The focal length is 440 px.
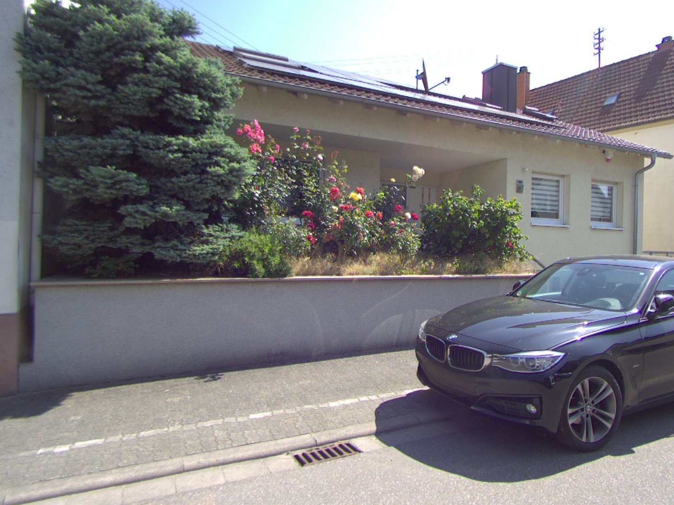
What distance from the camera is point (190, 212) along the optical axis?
5.19m

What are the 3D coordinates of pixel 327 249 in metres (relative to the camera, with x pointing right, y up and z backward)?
(-0.14, 0.04, -7.03)

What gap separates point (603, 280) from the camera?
4.46m

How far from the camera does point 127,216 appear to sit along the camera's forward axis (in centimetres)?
479

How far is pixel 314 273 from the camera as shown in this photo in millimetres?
6209

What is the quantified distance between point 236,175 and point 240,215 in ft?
5.11

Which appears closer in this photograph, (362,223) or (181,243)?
(181,243)

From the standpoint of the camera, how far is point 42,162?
4986 millimetres

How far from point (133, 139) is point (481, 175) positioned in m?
8.69

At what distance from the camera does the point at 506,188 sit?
10.4 metres

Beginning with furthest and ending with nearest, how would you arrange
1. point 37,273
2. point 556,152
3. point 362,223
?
point 556,152, point 362,223, point 37,273

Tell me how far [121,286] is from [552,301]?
4546mm

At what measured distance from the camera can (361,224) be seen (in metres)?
6.84

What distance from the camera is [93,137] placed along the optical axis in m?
5.09

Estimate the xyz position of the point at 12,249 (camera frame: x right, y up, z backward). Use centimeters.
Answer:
(-325, 3, -465)

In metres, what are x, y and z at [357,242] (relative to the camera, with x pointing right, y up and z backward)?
(0.35, 0.16, -6.98)

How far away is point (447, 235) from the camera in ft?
25.7

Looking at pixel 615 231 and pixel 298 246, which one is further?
pixel 615 231

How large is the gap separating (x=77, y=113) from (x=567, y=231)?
36.1 feet

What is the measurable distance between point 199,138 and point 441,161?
774cm

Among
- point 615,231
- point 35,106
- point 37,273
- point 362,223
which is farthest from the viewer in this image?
point 615,231

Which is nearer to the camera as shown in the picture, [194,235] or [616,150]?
[194,235]

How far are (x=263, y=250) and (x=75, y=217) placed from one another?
2.09m
